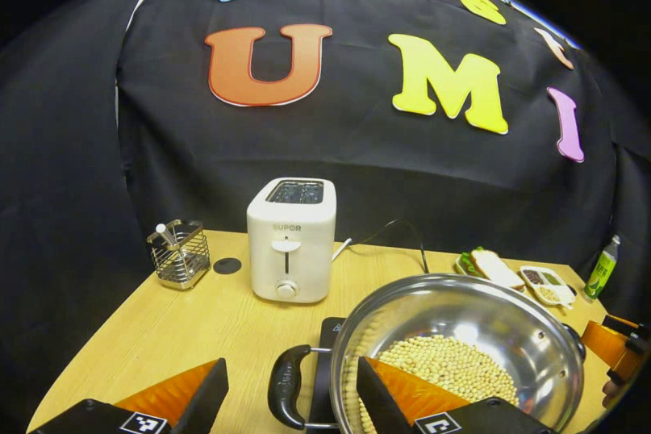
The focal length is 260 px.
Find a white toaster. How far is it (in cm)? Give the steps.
Location: (291, 238)
Edge pixels: (249, 241), (334, 241)
Size in the image = 334 - 249 = 85 px
True size: about 11.0 cm
Depth = focal length * true size / size in the image = 260 * 11.0 / 85 = 33.6 cm
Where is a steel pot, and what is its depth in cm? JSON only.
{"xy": [511, 324], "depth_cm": 21.8}
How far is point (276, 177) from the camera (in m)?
0.569
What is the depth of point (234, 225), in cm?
64.4
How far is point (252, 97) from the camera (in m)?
0.483
